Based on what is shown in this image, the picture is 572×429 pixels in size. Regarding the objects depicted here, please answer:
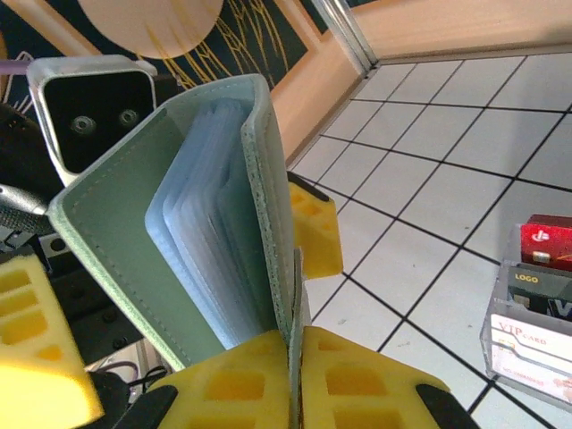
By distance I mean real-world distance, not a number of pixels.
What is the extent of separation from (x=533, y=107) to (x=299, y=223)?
1.405 feet

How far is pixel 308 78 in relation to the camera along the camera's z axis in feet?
2.546

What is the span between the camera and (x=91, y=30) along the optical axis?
575 mm

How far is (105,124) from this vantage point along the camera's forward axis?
5.74 inches

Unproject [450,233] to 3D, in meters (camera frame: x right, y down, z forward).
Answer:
(0.189, 0.018, 0.404)

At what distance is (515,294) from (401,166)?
276 millimetres

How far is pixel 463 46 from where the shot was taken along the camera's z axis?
0.602 metres

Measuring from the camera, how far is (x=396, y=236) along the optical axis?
450mm

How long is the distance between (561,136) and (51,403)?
49.1 centimetres

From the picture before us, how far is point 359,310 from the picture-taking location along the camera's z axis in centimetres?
42.0

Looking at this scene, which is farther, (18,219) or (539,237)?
(539,237)

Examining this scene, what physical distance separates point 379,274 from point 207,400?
396 millimetres

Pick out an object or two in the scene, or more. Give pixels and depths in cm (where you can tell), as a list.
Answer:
- clear stand (488,335)
- open card holder (116,259): 8.3 cm

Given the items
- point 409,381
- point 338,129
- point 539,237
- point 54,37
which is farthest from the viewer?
point 338,129

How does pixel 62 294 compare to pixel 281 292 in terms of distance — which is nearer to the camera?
pixel 281 292

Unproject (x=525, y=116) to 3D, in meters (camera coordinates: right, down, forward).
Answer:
(0.296, -0.126, 0.432)

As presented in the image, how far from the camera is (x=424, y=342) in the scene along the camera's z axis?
35.0cm

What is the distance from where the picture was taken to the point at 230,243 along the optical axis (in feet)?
0.252
